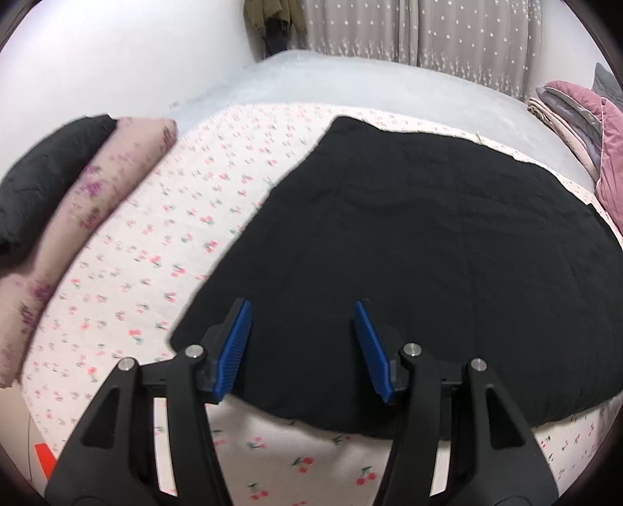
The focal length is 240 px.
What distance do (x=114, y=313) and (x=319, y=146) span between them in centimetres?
30.6

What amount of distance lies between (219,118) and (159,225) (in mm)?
334

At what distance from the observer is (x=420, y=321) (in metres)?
0.129

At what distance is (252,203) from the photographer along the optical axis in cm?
26.7

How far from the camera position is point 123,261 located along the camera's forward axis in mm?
231

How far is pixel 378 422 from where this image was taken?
0.307ft

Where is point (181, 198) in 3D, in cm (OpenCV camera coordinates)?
(-16.4, -6.7, 28.9)

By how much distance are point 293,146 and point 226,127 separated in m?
0.180

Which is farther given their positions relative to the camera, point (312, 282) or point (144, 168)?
point (144, 168)

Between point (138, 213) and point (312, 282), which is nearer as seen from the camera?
point (312, 282)

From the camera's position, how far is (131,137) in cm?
32.1

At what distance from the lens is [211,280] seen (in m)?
0.151

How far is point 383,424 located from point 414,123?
0.478 metres

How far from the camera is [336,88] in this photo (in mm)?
544

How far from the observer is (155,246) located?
0.240 metres

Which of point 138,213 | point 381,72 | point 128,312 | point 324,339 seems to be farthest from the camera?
point 381,72

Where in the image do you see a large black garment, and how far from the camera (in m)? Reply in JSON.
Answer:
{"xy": [428, 242], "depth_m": 0.165}

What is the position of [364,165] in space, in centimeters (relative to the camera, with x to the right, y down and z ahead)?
(6.4, -8.5, 23.4)
